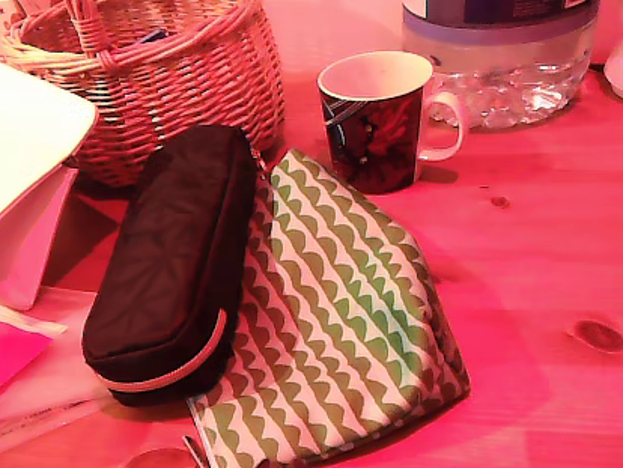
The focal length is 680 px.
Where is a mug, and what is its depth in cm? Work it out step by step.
Pixel: (375, 104)
Opposite edges: (327, 131), (464, 107)
Span in pixels = √((464 − 327)² + (131 − 107)²) = 139 px
Actual span ≈ 9.7 cm
Depth = focal length × actual span / span in pixels = 680 × 9.7 / 139 = 47.5 cm
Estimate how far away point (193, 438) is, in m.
0.368
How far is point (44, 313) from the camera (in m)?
0.463
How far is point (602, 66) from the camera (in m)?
0.603
